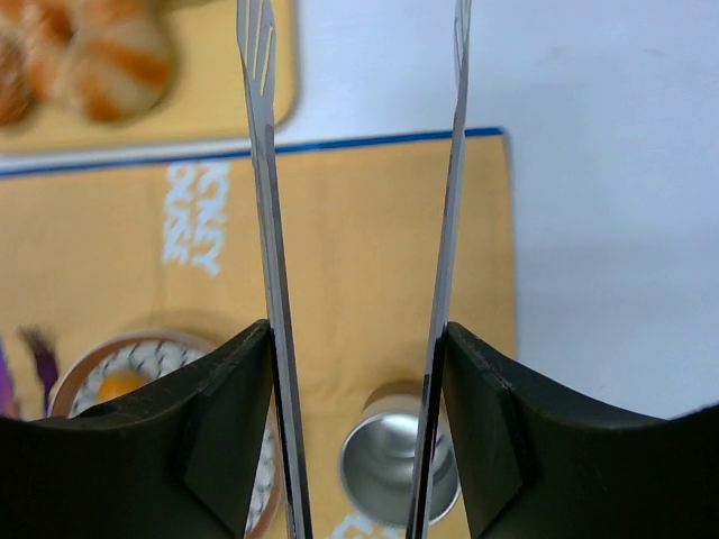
sensor-to-point at <152, 410> distance - 7.5 cm.
depth of the point at <584, 254> - 32.6 cm.
the point at <349, 301> depth estimate - 35.2 cm.
the point at <229, 359>–the point at <152, 410> distance - 3.2 cm.
the point at <229, 359> z distance from camera - 10.6 cm.
the point at <143, 413>–the point at <699, 166> distance - 37.9 cm.
the point at <349, 301> ↔ the point at <399, 301> distance - 3.9 cm.
